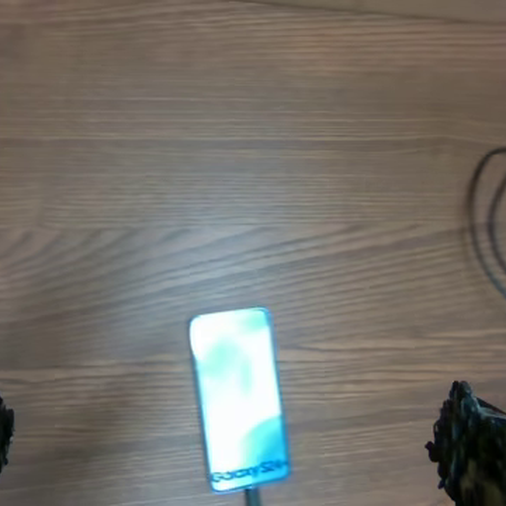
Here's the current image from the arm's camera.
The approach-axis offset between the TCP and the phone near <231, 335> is 279 millimetres.
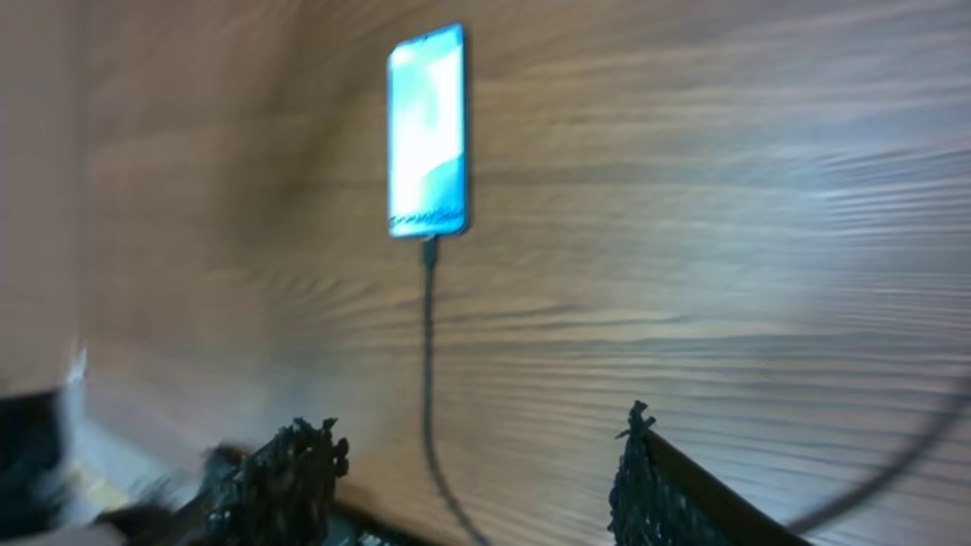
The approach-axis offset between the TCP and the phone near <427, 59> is 344 millimetres.
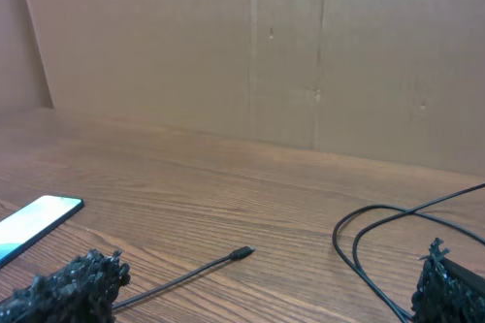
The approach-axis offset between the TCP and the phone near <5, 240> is 230 millimetres.
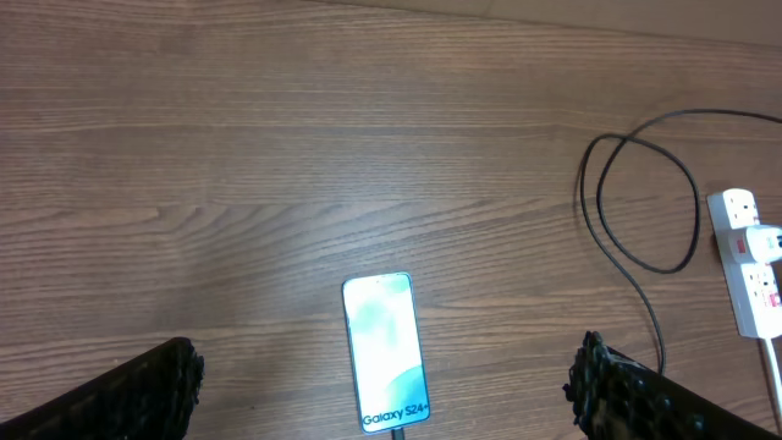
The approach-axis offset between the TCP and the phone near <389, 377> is 230 millimetres.
